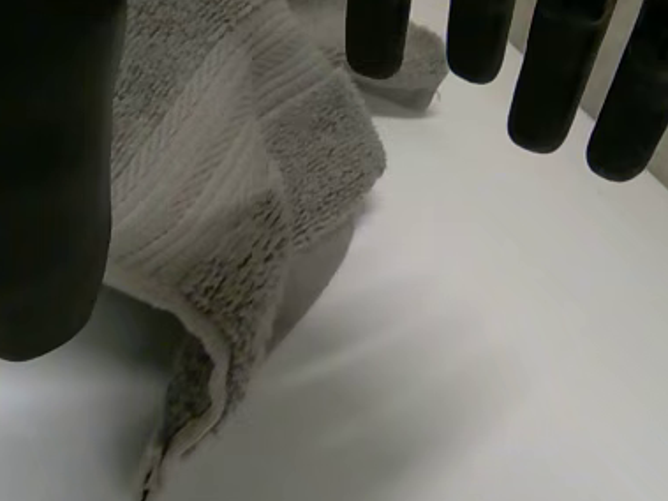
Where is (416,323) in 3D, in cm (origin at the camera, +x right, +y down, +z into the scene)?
(4.3, 3.8, 36.2)

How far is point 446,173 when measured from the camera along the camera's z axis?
1.548ft

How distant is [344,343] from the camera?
33.1cm

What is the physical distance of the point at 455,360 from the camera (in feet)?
1.172

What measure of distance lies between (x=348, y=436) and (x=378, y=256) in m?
0.114

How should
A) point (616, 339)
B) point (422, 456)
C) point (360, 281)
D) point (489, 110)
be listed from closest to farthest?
point (422, 456)
point (360, 281)
point (616, 339)
point (489, 110)

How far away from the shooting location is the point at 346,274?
0.362 m

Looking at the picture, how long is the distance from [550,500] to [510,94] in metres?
0.393

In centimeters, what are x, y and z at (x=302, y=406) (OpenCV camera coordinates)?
(-1.4, 6.7, 29.8)

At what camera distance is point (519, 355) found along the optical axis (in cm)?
38.2

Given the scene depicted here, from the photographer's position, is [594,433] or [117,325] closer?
[117,325]

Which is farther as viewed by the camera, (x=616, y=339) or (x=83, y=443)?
(x=616, y=339)

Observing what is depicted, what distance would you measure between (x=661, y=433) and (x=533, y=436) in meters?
0.103

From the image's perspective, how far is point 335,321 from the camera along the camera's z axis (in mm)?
337

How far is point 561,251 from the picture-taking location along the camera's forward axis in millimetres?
475

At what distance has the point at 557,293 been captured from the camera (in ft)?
1.438

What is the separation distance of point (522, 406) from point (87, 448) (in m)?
0.218

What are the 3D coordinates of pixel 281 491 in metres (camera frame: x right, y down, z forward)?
(-0.021, 0.095, 0.270)

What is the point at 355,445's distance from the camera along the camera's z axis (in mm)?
300

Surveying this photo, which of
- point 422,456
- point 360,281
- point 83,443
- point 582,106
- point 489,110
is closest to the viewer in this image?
point 83,443

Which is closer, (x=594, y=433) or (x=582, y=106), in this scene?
(x=594, y=433)

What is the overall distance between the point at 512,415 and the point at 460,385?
1.26 inches

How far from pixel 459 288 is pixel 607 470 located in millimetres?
125
